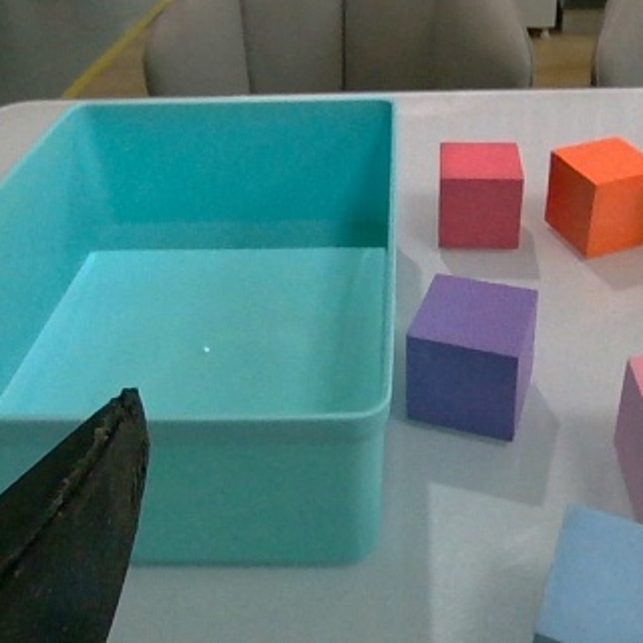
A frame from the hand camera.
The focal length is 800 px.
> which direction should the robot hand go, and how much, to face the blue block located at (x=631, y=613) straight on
You'd go 79 mm right and 189 mm down.
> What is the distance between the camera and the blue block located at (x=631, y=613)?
It's about 276 mm away.
